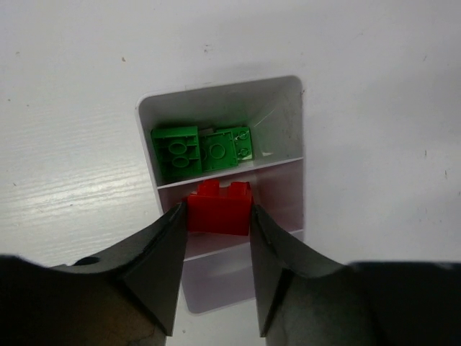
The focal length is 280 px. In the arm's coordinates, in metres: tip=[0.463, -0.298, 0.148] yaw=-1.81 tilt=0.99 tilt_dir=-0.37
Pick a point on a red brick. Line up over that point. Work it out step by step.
Red brick: at (220, 212)
Where the gripper would land: (218, 208)
Offset right in the picture ≈ 0.000 m
Offset up in the picture ≈ -0.002 m
Picture right, in the arm's axes = (cos(yaw), sin(yaw)) = (cos(-1.81), sin(-1.81)) = (-0.237, -0.972)
Picture up, in the arm's axes = (-sin(yaw), cos(yaw)) = (0.972, -0.237)
Move = offset right × picture right + offset up × picture up = 0.000 × (-0.237, -0.972) + (-0.002) × (0.972, -0.237) = (-0.002, 0.000) m
Target = tip + move = (0.463, -0.298) + (-0.002, 0.000) = (0.461, -0.298) m
Length of the move = √((-0.002)² + 0.000²) = 0.002 m
Lined up before moving (within 0.02 m)? 0.002 < 0.02, so yes
